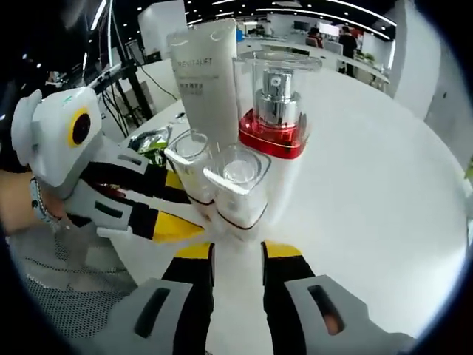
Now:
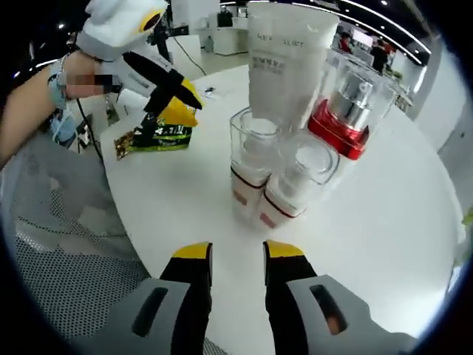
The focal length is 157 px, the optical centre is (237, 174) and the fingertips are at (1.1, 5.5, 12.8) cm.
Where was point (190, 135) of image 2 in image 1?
[164, 164]
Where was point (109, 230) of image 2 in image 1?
[112, 267]
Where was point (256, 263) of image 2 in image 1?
[245, 272]
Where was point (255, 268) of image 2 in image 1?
[245, 276]
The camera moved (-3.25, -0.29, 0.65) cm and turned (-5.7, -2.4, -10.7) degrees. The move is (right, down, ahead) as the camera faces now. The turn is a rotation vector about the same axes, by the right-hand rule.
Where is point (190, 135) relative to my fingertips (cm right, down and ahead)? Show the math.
Same point in image 1: (164, 164)
Lens distortion: too large to triangulate
Depth ≈ 24.2 cm
Right of the camera ≈ -7.8 cm
Down from the camera ≈ -6.5 cm
Offset = (right, down, depth) − fingertips = (-7.8, -6.5, 24.2) − (1.1, 5.5, 12.8) = (-8.9, -12.0, 11.4) cm
Is that point where the fingertips would close? no
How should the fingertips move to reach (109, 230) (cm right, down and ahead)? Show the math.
Same point in image 1: (112, 267)
Lens distortion: too large to triangulate
Depth ≈ 14.9 cm
Right of the camera ≈ -17.6 cm
Down from the camera ≈ 7.6 cm
Offset = (right, down, depth) − fingertips = (-17.6, 7.6, 14.9) − (1.1, 5.5, 12.8) = (-18.7, 2.1, 2.1) cm
Is that point where the fingertips would close? no
